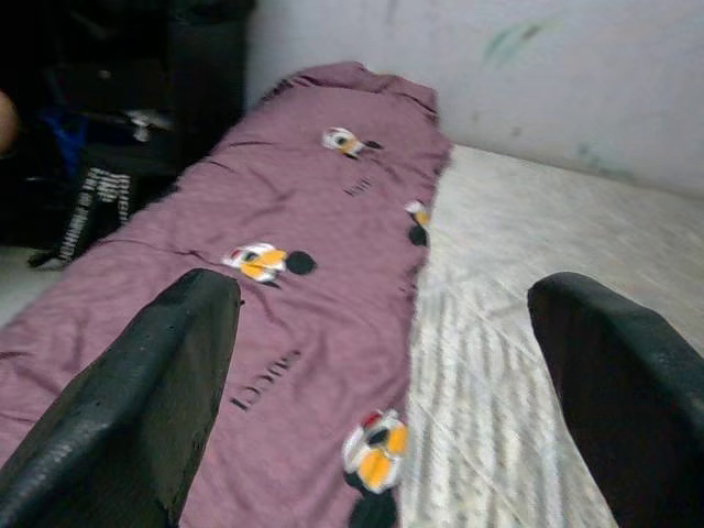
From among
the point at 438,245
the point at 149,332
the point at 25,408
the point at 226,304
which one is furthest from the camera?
the point at 438,245

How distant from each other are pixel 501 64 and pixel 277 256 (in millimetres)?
843

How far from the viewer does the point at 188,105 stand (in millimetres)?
1067

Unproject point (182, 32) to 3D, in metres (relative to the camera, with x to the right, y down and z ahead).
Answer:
(-0.358, -0.483, 0.938)

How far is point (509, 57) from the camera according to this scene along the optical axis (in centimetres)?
113.1

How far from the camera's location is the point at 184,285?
0.276 ft

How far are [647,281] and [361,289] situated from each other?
556 mm

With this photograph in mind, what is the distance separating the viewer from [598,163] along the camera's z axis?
3.996 feet

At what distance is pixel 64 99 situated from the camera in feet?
3.509

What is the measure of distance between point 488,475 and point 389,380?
141mm

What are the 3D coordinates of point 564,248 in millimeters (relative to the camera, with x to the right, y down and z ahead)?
(413, -27, 869)

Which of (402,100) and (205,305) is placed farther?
(402,100)

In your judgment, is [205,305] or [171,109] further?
[171,109]

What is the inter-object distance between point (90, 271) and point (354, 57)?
2.967ft

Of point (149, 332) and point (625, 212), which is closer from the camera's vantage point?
point (149, 332)

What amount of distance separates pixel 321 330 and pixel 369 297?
0.095 metres

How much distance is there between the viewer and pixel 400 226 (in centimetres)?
78.5

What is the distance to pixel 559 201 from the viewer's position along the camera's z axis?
1038 mm

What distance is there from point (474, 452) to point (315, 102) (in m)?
0.884

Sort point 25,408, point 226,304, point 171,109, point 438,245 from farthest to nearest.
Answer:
point 171,109
point 438,245
point 25,408
point 226,304

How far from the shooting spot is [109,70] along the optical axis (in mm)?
1000

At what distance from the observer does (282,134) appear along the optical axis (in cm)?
100.1

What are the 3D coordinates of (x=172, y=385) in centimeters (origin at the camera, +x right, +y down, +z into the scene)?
(-2.6, 1.8, 6.6)
